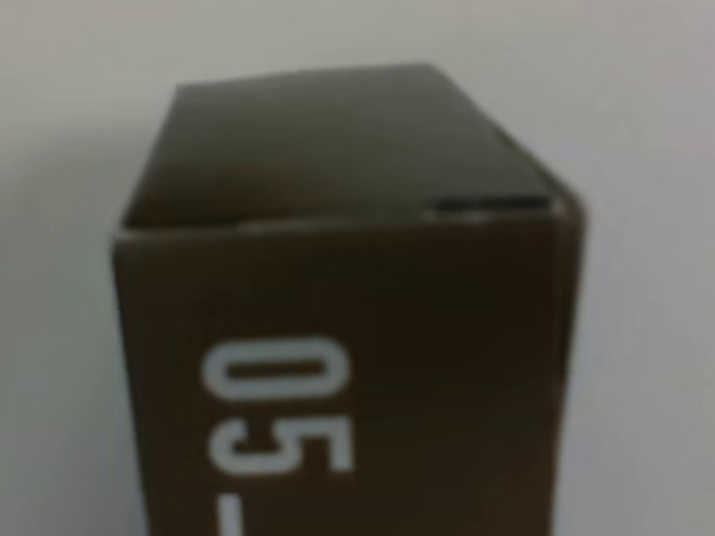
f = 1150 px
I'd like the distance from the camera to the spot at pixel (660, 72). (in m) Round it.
0.17
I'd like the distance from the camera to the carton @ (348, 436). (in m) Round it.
0.08
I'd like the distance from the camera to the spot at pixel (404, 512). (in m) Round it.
0.08
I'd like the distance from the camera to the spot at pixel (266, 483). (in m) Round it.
0.08
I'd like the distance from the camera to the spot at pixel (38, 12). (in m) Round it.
0.18
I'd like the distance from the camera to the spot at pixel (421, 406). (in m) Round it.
0.08
